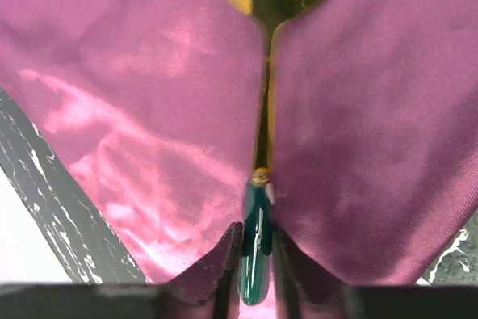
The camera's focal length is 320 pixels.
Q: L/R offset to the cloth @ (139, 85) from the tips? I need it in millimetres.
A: Left 57 mm
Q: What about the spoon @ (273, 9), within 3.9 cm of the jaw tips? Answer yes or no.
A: No
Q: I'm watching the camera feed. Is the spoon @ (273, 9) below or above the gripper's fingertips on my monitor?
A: Above
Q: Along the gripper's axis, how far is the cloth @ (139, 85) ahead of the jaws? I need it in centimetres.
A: 5.5 cm
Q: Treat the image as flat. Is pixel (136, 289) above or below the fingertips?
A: Below
